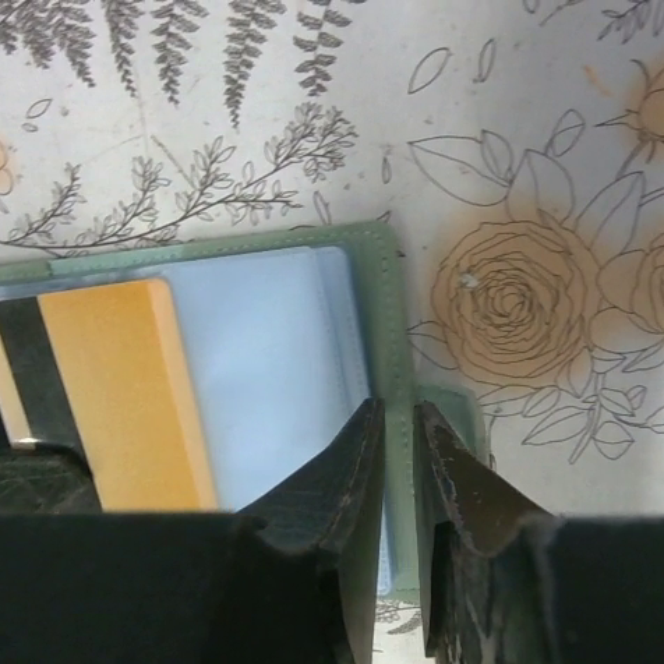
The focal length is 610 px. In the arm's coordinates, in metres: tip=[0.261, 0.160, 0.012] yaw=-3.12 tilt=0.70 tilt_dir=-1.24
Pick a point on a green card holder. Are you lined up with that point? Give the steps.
Green card holder: pixel (364, 240)
Going straight down, the gripper lands at: (407, 404)
Offset right in the image ≈ -0.011 m
Offset up in the image ≈ 0.042 m
Image right, in the arm's axes = (cos(yaw), sin(yaw)) = (cos(-3.12), sin(-3.12)) = (-1.000, -0.022)
Image up, in the arm's axes = (-sin(yaw), cos(yaw)) = (0.022, -1.000)
Move = offset right · image right + offset up · image up = -0.011 · (-1.000, -0.022) + 0.042 · (0.022, -1.000) = (0.012, -0.042) m
Goal = tip + move = (0.261, 0.160) + (0.012, -0.042) = (0.273, 0.118) m
Length of the move = √(0.012² + (-0.042)²) = 0.044 m
Lined up (within 0.02 m)? 0.044 ≥ 0.02, so no
